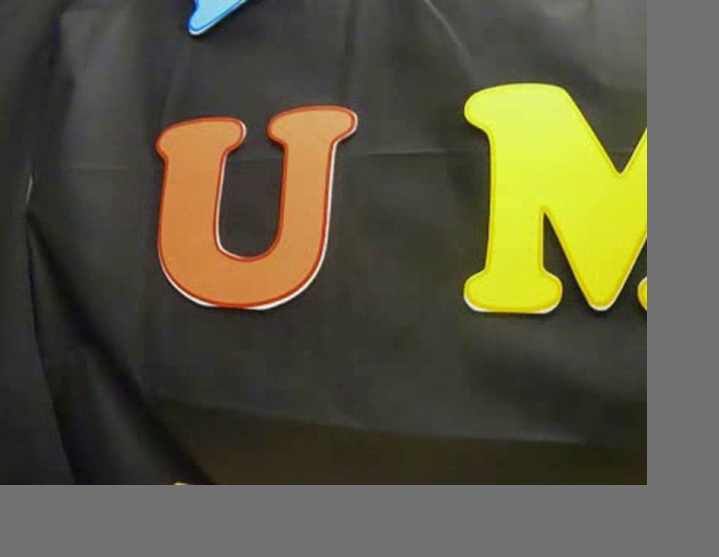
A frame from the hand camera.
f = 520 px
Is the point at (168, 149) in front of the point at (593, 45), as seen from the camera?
nope
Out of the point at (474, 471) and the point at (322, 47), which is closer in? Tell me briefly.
Going with the point at (474, 471).
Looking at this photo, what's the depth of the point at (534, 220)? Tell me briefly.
About 515 mm from the camera.
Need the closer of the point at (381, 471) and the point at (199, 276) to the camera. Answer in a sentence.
That's the point at (381, 471).
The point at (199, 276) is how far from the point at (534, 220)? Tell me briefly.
roughly 426 mm
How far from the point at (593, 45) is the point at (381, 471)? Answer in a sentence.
I get 641 mm.
